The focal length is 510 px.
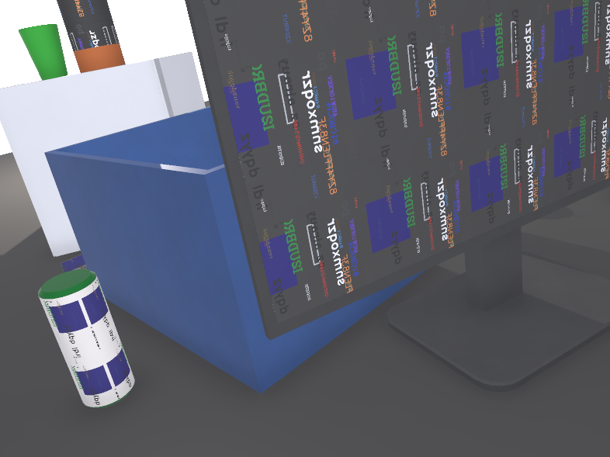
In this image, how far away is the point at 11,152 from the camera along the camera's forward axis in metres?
2.52

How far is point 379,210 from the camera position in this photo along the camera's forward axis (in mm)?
417

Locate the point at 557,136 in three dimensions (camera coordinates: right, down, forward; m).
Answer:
(0.248, -0.091, 0.499)

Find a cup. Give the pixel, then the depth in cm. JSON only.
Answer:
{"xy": [45, 50], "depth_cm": 95.1}

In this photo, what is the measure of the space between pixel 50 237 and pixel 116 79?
1.038 feet

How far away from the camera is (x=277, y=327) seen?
39.9cm

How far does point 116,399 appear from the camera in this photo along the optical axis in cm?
50.8

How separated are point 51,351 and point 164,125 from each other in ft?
1.20

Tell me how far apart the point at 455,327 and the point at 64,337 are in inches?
14.96

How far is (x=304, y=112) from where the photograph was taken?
1.192ft

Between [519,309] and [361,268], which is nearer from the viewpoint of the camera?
[361,268]

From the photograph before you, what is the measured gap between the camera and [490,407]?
420mm

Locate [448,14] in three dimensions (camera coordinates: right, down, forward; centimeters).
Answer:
(11.3, -16.9, 40.1)

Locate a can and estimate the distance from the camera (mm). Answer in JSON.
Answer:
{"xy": [87, 337], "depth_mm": 478}

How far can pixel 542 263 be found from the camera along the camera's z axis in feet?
1.97

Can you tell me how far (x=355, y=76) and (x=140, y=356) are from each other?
1.326ft

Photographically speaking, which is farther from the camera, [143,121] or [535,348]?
[143,121]

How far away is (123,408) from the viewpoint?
503mm

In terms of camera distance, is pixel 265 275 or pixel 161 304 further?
pixel 161 304
